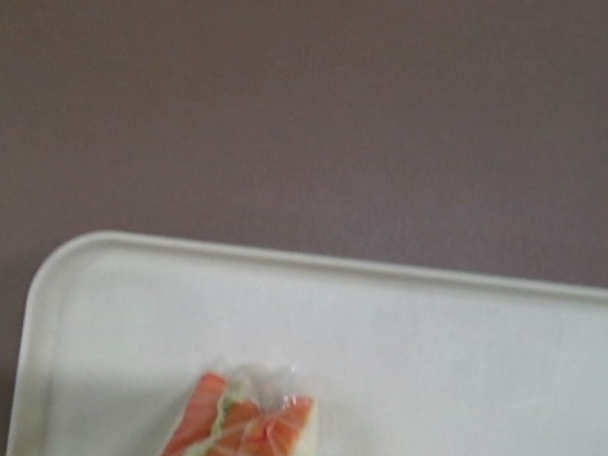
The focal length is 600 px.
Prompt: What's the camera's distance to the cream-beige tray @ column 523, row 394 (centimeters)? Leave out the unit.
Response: 26.5

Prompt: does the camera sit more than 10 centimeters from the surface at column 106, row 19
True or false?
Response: True

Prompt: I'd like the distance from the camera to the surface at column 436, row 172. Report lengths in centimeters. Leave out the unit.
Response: 28.1

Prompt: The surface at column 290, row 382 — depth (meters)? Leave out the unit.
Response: 0.257

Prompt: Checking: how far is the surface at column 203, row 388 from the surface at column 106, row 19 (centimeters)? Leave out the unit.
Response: 17.3

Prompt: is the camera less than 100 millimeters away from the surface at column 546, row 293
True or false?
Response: False

